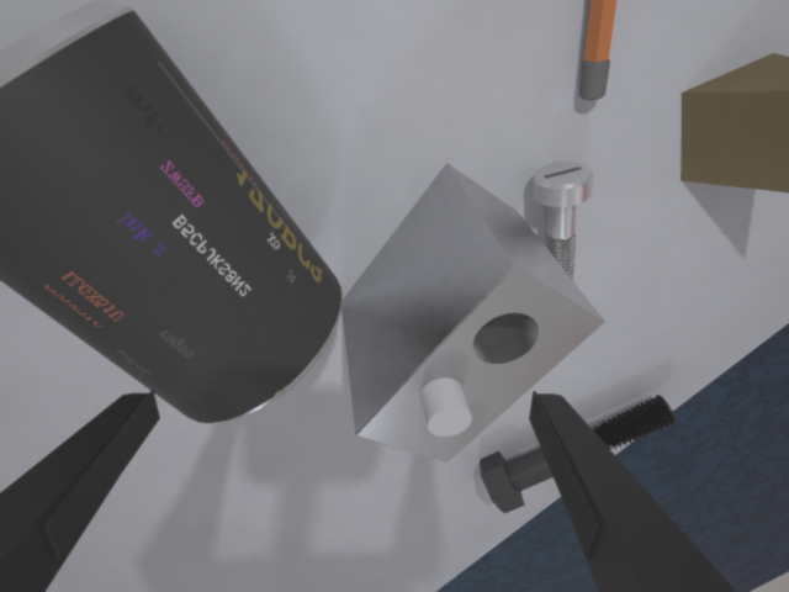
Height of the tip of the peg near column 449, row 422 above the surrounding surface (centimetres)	1.2 centimeters
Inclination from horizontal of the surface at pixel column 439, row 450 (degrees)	0 deg
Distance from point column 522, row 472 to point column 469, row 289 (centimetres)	20.2 centimeters
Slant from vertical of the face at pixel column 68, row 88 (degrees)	49 deg
